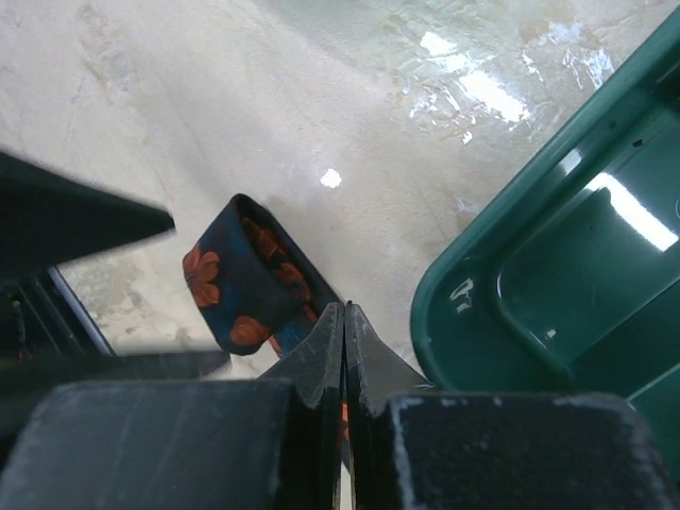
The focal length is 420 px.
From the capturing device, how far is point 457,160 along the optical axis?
0.653 feet

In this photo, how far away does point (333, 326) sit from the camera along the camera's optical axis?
0.391 feet

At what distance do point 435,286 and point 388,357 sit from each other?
3.5cm

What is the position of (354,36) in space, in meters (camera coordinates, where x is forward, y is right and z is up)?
(0.216, 0.003, 0.117)

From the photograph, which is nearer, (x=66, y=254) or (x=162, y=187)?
(x=66, y=254)

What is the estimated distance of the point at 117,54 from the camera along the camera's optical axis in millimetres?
299

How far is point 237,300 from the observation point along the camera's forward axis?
0.21 m

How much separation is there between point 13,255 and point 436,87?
193 millimetres

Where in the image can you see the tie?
(228, 282)

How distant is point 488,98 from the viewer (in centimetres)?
19.0

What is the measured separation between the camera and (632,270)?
17.1 cm

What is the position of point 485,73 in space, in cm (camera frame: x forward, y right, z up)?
(18.9, 6.2, 8.6)

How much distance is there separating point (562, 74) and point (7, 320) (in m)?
0.44

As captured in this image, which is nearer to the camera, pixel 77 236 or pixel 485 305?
pixel 77 236

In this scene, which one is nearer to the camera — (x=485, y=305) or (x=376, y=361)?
(x=376, y=361)

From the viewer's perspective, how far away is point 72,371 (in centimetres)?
10.8

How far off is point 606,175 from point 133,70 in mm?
304

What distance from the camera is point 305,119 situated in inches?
9.23
